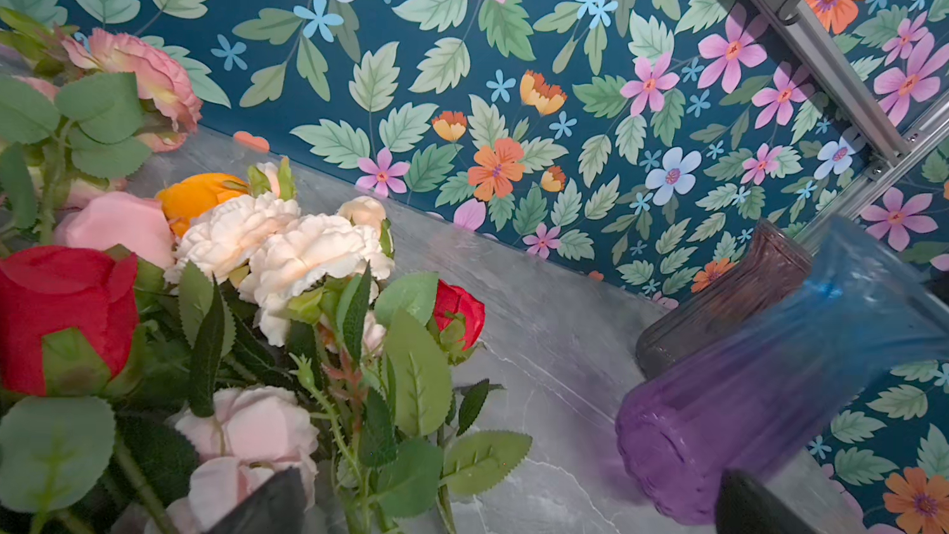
[request] If this photo were flipped vertically, which side would the red rose at pixel (54,288) be on, left or right?
[reply] left
[request] Tap the red rose at pixel (54,288) on its left side, camera view. Does the red rose at pixel (54,288) end up closer or farther, relative to the vase at pixel (743,402)?
[reply] closer
[request] Which image half, left or right, should the arm drop a lid in so it is on the other side from the vase at pixel (743,402)?
[reply] left
